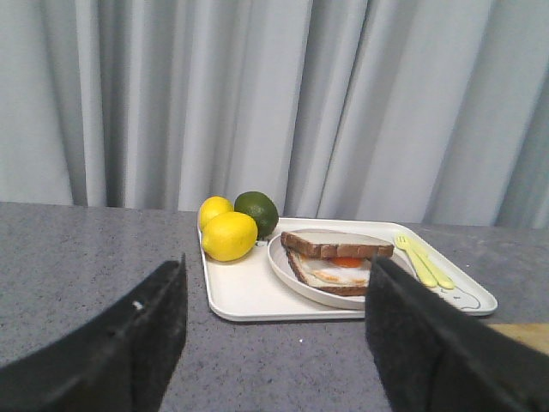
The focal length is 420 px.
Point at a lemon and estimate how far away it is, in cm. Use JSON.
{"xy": [229, 235], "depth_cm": 54.6}
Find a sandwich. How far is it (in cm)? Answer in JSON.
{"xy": [328, 261], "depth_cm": 54.6}
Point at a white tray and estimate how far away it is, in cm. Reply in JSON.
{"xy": [246, 292], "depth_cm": 50.8}
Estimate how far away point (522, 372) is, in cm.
6.5
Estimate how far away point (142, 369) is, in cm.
8.3
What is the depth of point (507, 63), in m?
0.780
